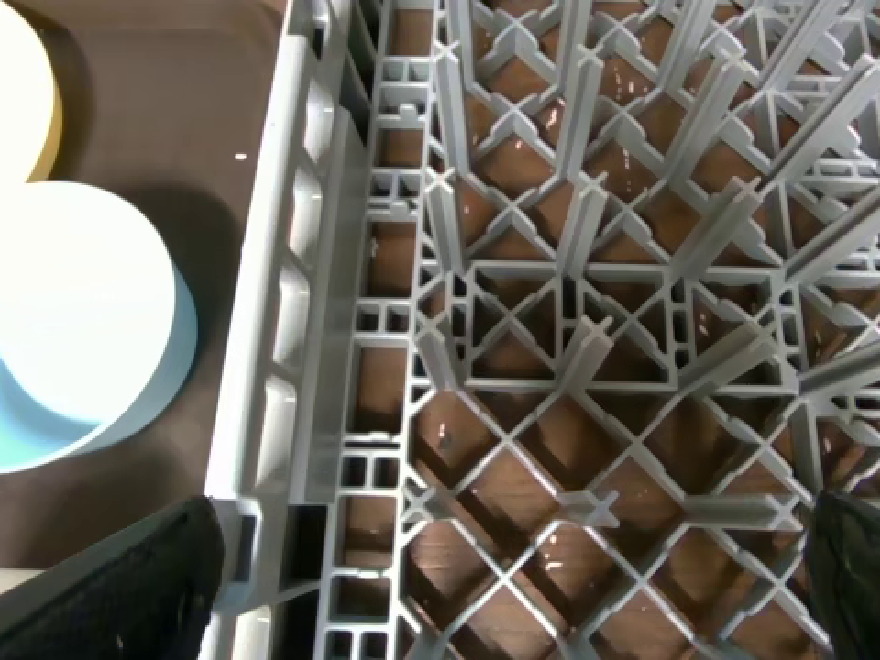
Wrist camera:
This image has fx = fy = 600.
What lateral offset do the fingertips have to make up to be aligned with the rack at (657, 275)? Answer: right 2.7 inches
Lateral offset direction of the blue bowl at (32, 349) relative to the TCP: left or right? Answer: left
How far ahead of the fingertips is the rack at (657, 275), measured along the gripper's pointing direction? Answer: roughly 7.4 inches
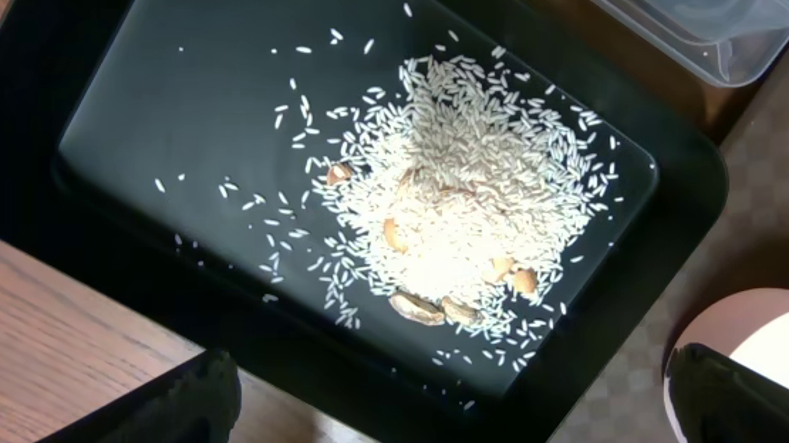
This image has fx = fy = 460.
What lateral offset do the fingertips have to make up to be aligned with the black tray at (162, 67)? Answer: left 5.1 inches
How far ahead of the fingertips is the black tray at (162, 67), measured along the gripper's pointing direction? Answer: roughly 5.5 inches
